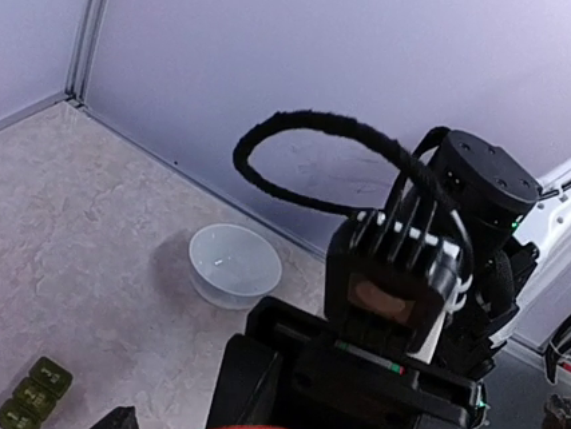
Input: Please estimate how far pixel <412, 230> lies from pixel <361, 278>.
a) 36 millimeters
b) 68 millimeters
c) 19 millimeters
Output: c
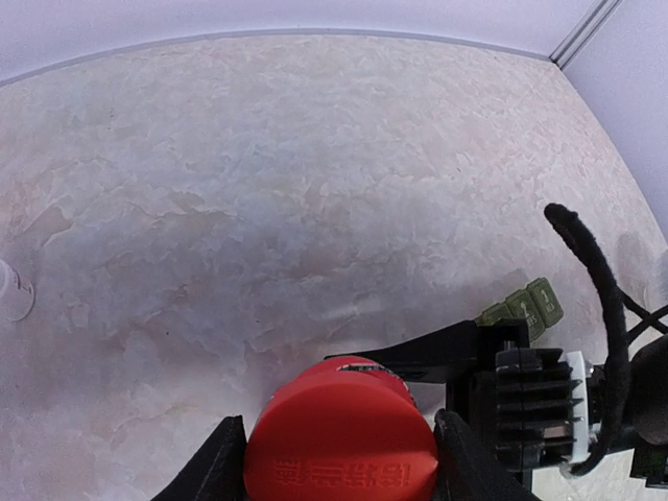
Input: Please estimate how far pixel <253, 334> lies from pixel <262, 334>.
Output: 6 millimeters
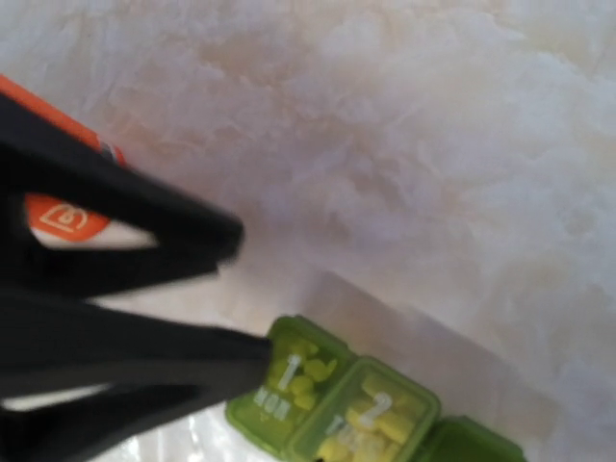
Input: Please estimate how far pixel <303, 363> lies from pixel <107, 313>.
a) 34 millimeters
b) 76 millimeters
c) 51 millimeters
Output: b
